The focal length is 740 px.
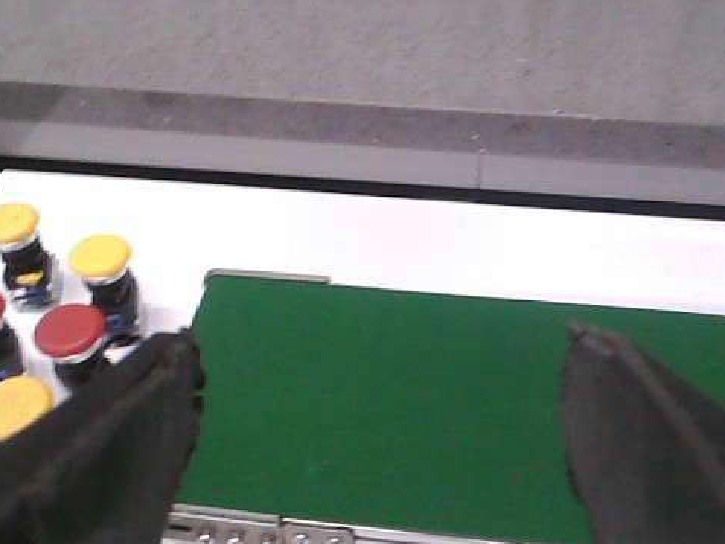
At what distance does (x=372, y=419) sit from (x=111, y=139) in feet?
1.201

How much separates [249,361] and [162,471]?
322mm

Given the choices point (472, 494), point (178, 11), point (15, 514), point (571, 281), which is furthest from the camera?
point (178, 11)

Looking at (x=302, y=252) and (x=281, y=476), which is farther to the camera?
(x=302, y=252)

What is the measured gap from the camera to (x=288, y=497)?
366 millimetres

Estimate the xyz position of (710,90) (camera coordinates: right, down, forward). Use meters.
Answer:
(0.265, -0.138, 0.555)

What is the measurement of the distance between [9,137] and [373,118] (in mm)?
318

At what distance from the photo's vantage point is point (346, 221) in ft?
1.974

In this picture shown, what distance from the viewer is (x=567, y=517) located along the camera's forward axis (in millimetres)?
355

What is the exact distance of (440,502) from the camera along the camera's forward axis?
1.189 feet

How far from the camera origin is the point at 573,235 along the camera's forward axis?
0.583 m

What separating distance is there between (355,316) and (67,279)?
24.7cm

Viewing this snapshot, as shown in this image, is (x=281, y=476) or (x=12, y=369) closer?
(x=281, y=476)

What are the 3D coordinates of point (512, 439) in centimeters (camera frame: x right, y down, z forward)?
(7.6, 8.4, 38.3)

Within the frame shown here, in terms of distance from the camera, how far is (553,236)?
22.91 inches

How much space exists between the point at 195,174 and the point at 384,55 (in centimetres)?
19.2

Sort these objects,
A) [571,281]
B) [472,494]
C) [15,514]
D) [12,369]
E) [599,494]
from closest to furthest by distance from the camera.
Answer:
[15,514], [599,494], [472,494], [12,369], [571,281]

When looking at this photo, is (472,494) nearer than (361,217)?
Yes

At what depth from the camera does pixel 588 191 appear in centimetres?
59.6

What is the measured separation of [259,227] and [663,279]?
31.0cm

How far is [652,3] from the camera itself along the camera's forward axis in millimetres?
658

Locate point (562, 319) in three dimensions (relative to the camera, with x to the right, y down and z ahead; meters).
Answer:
(0.117, 0.027, 0.436)

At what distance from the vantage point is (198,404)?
119 millimetres
